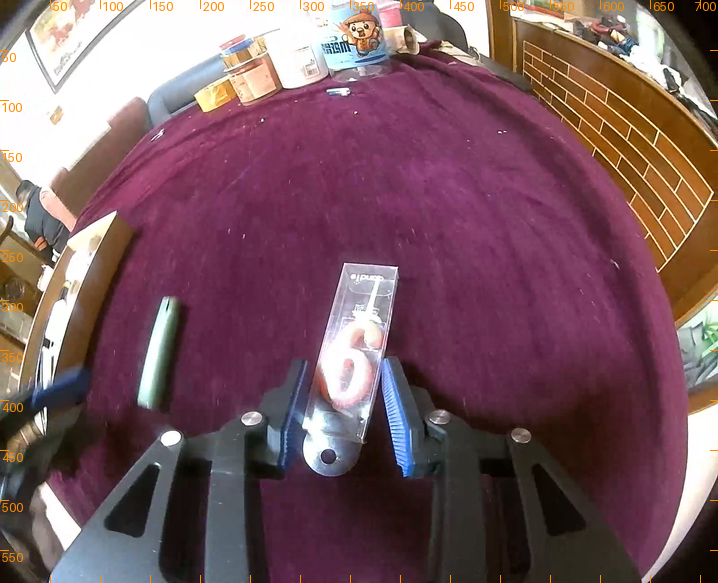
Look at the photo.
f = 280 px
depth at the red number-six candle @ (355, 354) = 11.4 cm
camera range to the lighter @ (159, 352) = 15.5 cm
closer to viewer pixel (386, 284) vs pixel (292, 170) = pixel (386, 284)
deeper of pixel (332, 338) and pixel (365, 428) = pixel (332, 338)
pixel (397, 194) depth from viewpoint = 18.3 cm
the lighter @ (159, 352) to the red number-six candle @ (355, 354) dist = 13.7 cm
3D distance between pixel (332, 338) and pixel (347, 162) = 16.0 cm
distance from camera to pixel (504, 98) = 19.4 cm
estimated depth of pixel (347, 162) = 21.5 cm
